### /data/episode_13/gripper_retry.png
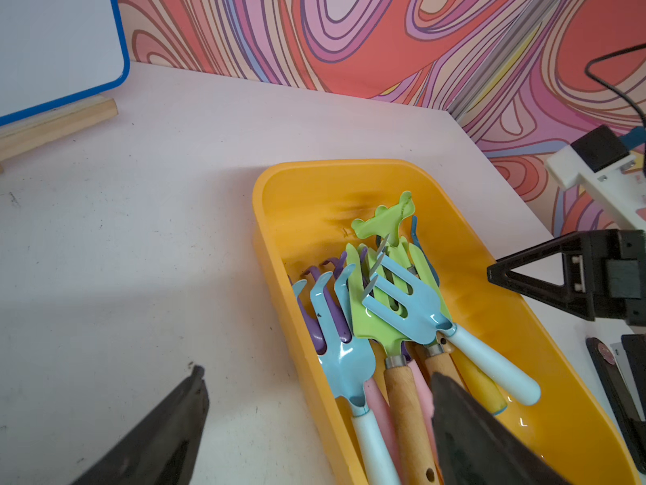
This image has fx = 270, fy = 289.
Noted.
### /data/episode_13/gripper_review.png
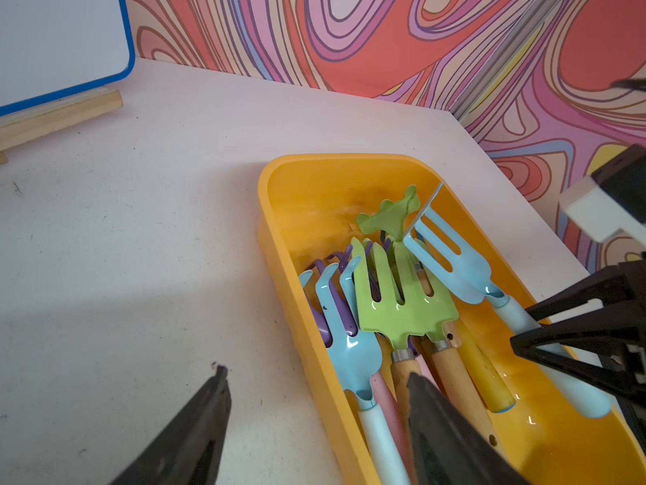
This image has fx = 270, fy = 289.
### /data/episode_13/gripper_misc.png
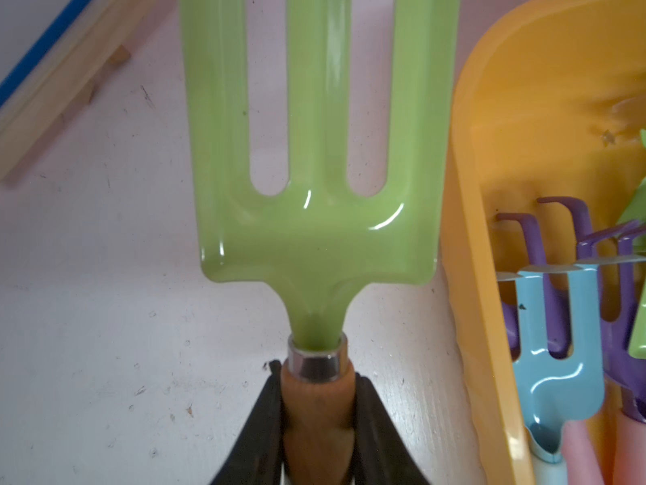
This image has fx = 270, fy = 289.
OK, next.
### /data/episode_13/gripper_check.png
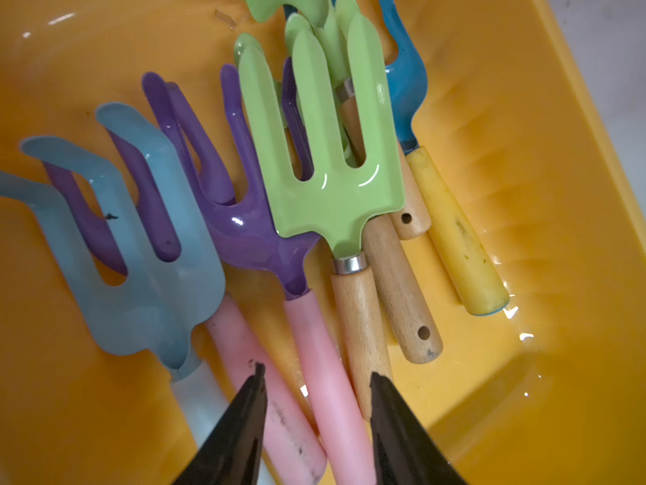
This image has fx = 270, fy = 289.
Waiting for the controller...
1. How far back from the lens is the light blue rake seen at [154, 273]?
12.3 cm
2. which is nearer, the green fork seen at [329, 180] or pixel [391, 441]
Pixel [391, 441]
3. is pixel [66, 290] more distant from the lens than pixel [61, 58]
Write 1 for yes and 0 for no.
0
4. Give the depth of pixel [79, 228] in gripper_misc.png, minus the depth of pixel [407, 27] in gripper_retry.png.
-34.8 cm
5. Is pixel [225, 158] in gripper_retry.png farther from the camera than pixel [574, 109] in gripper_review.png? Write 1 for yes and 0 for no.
0
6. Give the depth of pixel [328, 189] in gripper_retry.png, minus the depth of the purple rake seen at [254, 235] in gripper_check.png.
15.7 cm
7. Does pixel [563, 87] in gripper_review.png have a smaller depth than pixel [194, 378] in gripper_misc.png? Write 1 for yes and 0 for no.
0
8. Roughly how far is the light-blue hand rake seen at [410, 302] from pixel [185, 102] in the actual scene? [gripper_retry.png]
35.1 cm
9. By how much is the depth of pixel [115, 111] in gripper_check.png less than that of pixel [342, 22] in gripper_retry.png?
35.6 cm
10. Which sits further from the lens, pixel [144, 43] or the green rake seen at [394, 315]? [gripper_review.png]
Pixel [144, 43]
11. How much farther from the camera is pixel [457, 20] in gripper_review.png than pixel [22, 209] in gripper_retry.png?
35.7 cm
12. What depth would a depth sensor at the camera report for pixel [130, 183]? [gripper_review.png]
24.3 cm
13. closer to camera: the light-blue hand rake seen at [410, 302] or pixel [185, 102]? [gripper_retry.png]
The light-blue hand rake seen at [410, 302]
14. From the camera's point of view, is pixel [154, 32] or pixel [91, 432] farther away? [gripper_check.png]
Pixel [154, 32]
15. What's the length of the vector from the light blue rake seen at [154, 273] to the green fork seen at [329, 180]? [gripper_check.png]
9.2 cm
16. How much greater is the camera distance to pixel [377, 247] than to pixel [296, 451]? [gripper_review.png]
8.0 cm
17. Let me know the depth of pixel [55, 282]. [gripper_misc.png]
17.5 cm
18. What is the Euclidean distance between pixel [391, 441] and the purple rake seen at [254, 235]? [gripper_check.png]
10.0 cm
